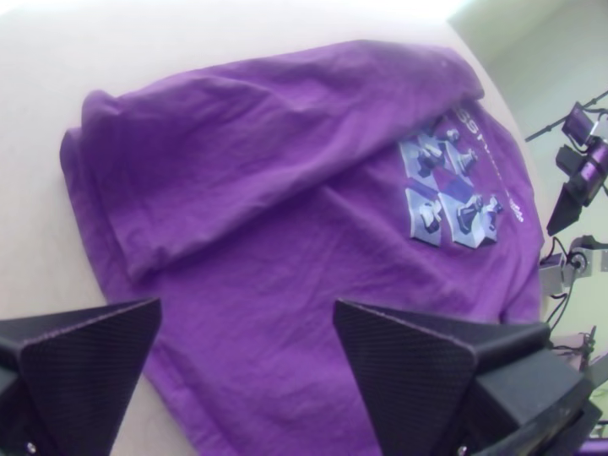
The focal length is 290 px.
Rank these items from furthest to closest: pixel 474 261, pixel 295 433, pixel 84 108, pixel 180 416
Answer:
pixel 474 261 → pixel 295 433 → pixel 180 416 → pixel 84 108

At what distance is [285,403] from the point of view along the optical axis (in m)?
0.166

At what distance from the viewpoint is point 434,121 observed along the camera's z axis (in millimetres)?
332

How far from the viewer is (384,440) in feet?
0.241

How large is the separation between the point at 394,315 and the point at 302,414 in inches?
5.44

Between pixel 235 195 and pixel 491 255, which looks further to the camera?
pixel 491 255

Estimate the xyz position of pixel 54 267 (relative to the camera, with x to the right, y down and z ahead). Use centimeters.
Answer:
(-15.8, 2.5, 13.5)

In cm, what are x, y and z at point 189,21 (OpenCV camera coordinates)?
(-10.7, -22.0, 23.3)

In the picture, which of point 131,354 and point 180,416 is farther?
point 180,416

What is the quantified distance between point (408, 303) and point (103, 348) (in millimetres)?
221

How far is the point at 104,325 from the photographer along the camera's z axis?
0.193 ft

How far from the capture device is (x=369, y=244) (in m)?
0.231

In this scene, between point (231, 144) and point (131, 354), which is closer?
point (131, 354)

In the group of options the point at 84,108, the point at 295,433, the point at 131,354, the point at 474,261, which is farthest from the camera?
the point at 474,261

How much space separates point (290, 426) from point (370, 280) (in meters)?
0.122

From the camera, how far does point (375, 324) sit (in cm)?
8.3

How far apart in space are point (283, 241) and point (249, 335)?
6.7 cm

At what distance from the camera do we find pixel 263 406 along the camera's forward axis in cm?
15.9

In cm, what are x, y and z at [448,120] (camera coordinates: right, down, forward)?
(21.1, -14.9, 35.7)

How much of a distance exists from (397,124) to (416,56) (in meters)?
0.138

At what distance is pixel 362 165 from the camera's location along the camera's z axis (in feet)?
0.830

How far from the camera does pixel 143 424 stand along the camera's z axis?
13.5 cm

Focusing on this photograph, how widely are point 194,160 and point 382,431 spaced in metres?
0.186
